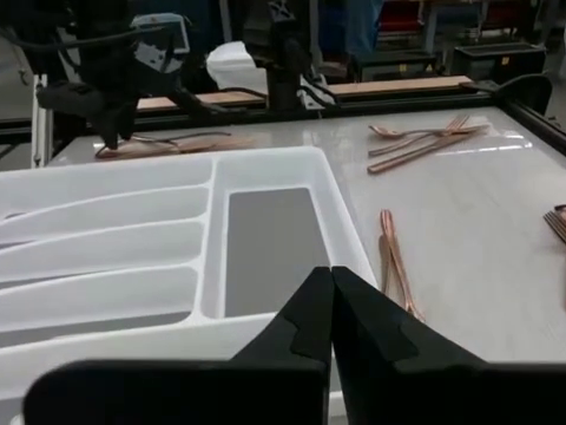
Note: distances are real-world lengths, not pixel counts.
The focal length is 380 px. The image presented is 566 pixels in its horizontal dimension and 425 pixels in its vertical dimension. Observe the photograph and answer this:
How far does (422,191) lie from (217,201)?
235 millimetres

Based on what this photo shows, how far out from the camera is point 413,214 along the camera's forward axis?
40.7cm

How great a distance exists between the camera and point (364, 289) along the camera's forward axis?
88 mm

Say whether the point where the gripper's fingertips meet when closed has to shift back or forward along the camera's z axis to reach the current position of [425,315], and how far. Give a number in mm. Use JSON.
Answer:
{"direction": "forward", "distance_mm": 190}

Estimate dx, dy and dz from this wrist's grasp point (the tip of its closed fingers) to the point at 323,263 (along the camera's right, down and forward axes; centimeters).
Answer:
(2.4, 2.8, 24.2)

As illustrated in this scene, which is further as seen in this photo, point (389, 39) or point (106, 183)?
point (389, 39)

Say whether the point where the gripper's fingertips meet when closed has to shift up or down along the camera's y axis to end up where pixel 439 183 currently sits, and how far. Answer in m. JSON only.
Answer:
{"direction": "up", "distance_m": 0.054}

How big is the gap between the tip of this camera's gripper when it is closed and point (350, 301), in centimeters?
2.7

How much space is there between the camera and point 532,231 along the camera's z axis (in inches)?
14.54

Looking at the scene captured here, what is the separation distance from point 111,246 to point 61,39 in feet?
0.758

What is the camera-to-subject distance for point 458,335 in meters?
0.281

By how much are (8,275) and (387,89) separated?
0.637 meters

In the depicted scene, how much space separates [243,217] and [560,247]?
0.313m

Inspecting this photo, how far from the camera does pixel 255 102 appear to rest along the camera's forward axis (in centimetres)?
69.0

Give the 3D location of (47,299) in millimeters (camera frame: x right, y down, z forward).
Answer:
(-184, 68, 303)

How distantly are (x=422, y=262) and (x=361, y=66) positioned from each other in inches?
79.14

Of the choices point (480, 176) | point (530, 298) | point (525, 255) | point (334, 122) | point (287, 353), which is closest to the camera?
point (287, 353)

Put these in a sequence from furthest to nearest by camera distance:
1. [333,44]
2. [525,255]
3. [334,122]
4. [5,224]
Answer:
[333,44] > [334,122] > [5,224] > [525,255]

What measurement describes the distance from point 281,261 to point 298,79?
380 mm

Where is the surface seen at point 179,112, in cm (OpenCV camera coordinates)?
(-18.1, -17.5, 68.0)

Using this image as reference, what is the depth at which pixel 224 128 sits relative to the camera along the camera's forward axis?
2.103 ft

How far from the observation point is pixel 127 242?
0.352 m

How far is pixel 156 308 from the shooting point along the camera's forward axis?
1.025ft

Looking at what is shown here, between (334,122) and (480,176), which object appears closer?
(480,176)

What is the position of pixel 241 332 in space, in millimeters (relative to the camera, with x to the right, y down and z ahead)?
(-28, 80, 256)

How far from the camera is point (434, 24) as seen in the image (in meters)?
2.827

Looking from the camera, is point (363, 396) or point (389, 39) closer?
point (363, 396)
